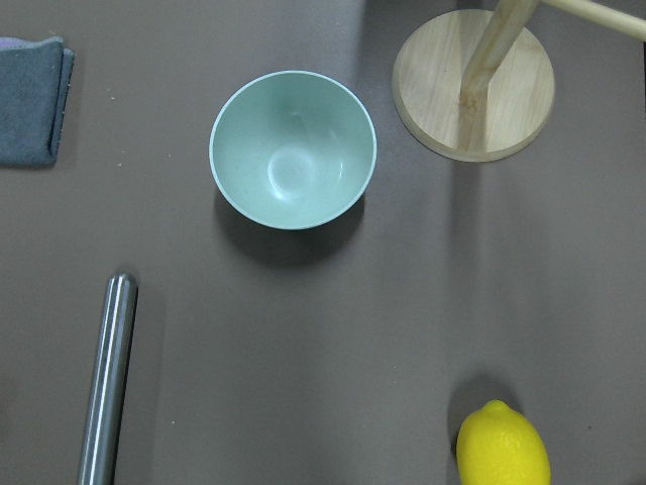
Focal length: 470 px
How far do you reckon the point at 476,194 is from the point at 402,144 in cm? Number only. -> 8.1
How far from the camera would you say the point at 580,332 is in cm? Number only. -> 39.6
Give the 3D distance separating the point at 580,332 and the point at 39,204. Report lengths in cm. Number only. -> 49.2
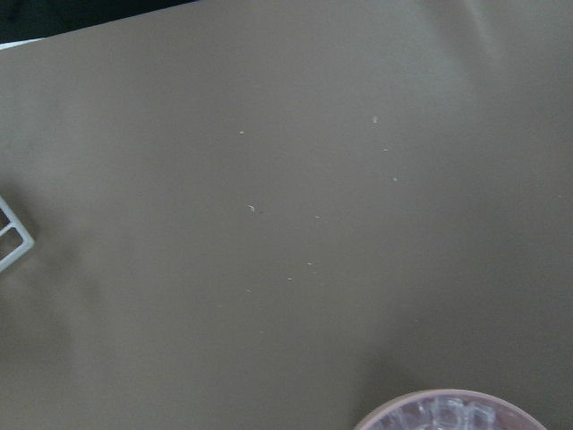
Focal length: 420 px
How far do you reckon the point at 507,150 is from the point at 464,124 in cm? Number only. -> 5.3
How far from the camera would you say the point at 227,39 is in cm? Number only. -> 47.6
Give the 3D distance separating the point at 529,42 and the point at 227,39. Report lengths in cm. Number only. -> 34.9
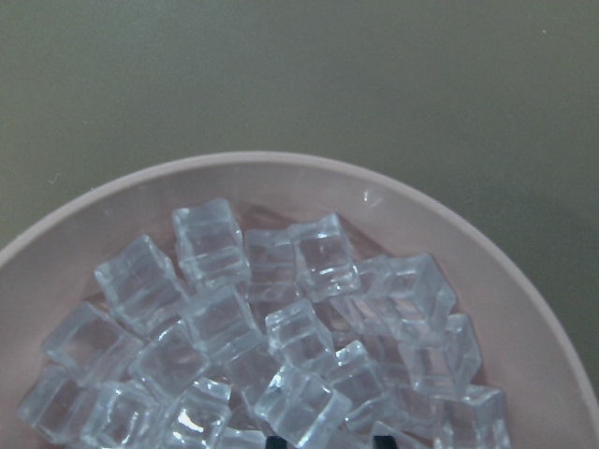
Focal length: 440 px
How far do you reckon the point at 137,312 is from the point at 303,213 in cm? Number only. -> 7.1
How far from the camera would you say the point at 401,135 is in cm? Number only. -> 24.7
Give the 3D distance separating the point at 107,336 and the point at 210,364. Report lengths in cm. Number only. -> 3.9
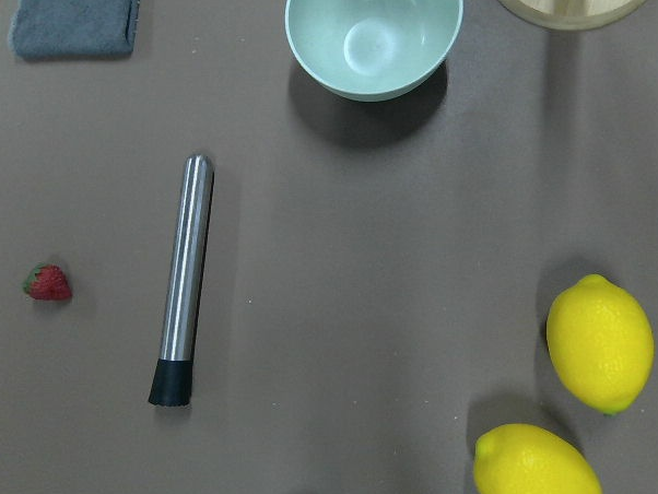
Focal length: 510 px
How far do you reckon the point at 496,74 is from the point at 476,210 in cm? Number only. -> 11.6
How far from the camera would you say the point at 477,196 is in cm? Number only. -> 40.7
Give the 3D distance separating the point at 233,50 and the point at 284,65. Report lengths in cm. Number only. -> 5.1
